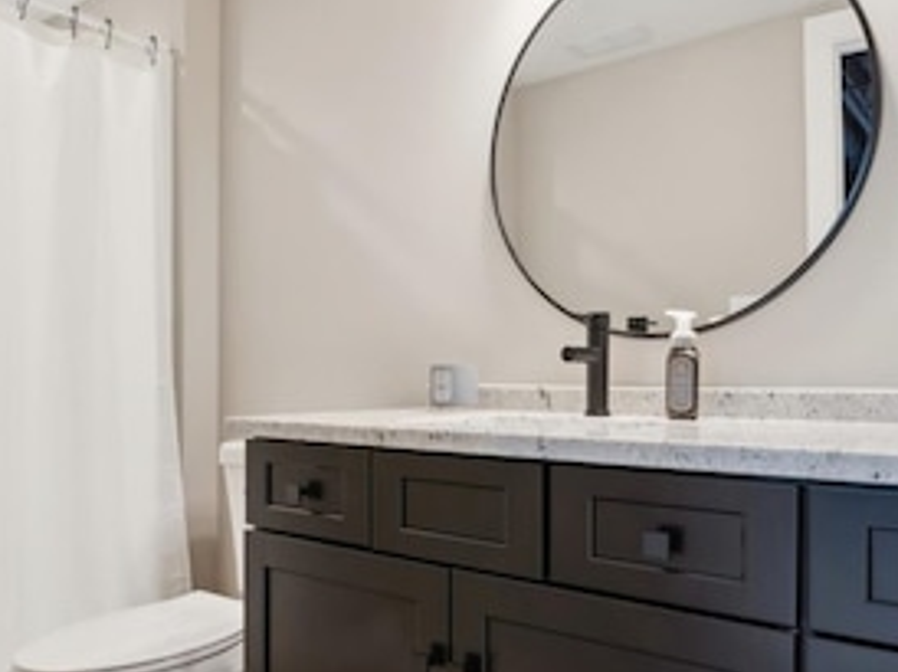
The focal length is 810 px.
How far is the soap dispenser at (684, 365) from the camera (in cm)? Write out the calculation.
Endpoints: (683, 309), (683, 420)
Actual size ≈ 20.5 cm
Size in the image = 420 - 309 = 111 px
Depth = focal length · actual size / size in the image = 810 · 20.5 / 111 = 149.6 cm
